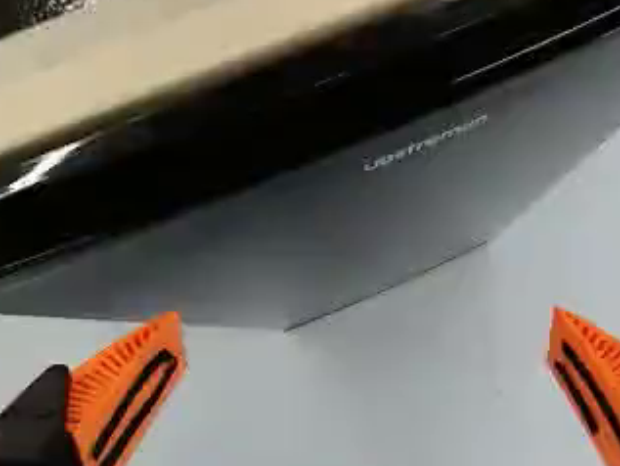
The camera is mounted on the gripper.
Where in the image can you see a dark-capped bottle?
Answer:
I don't see any dark-capped bottle in this image.
